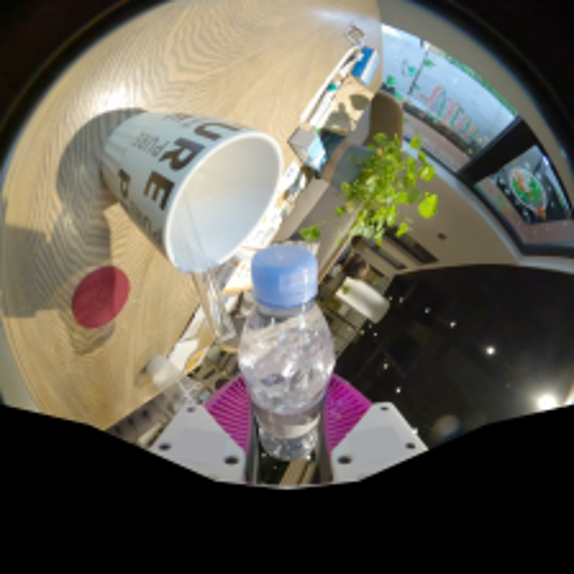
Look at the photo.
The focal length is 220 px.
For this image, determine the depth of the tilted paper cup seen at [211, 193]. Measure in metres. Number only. 0.145
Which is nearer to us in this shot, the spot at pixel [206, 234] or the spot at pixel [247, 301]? spot at pixel [206, 234]
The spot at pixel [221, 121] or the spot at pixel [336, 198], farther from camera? spot at pixel [336, 198]
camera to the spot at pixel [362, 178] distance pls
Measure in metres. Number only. 0.420
